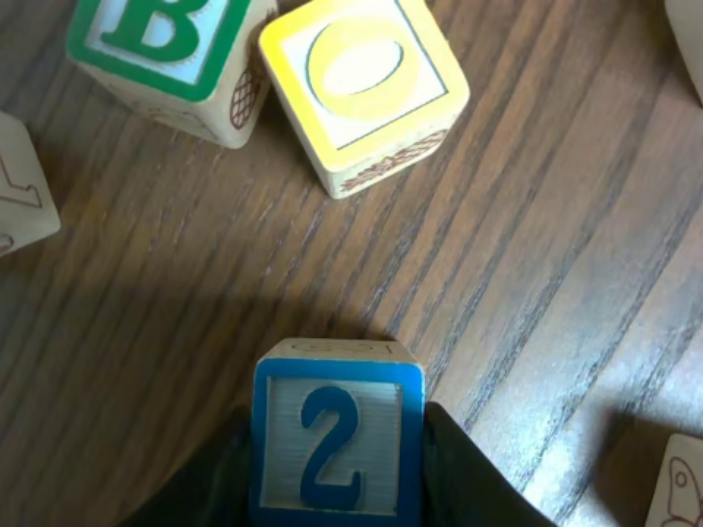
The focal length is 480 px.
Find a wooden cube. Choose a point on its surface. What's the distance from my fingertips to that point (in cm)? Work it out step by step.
Where the fingertips would meet: pixel (322, 433), depth ≈ 9.5 cm
Wooden cube: pixel (368, 75), depth ≈ 8.3 cm
Ahead = object depth − fingertip depth = 8.3 − 9.5 = -1.2 cm
Right of the fingertips ≈ 0.8 cm
Down from the fingertips ≈ -6.7 cm
Distance = √(ahead² + right² + down²) = √((-1.2)² + 0.8² + (-6.7)²) = 6.9 cm
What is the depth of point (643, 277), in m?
0.110
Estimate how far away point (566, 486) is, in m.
0.108
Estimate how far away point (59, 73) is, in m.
0.117
